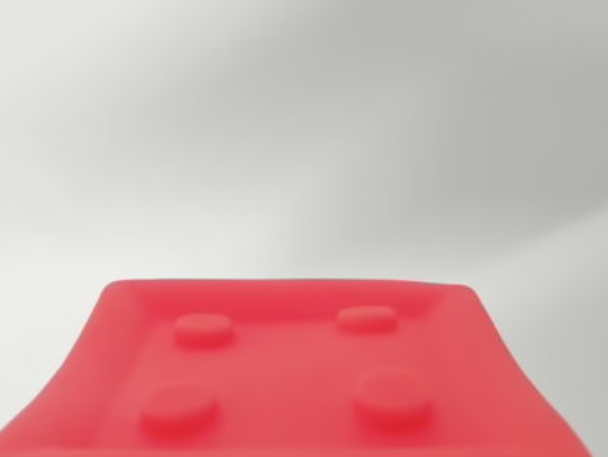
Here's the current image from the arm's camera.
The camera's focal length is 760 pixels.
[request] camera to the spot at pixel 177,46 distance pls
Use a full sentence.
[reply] The estimated depth of the spot at pixel 177,46 from the camera is 219 mm.
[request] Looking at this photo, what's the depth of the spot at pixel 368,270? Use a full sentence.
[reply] By my estimate, the spot at pixel 368,270 is 233 mm from the camera.
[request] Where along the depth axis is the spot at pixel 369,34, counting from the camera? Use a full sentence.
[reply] In this image, the depth of the spot at pixel 369,34 is roughly 218 mm.
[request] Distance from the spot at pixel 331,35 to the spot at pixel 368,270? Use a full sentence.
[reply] Going straight from the spot at pixel 368,270 to the spot at pixel 331,35 covers 69 mm.
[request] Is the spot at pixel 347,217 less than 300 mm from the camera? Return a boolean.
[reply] true
